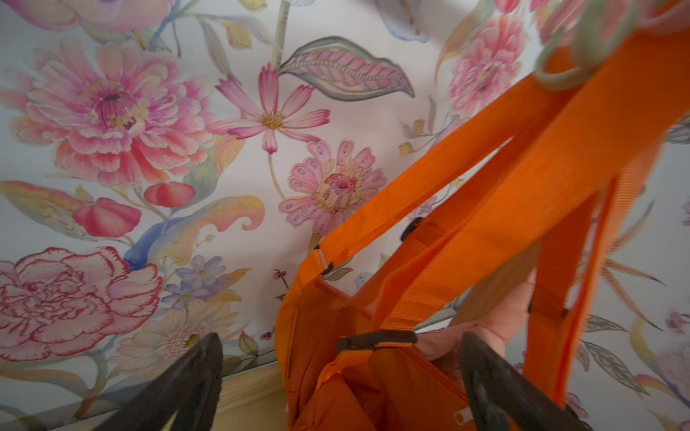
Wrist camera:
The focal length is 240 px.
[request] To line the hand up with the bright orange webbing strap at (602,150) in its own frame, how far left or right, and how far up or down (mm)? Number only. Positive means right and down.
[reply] (+128, -59)
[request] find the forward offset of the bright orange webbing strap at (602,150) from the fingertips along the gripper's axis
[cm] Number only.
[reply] 5.6
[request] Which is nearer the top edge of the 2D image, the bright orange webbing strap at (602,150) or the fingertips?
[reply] the bright orange webbing strap at (602,150)
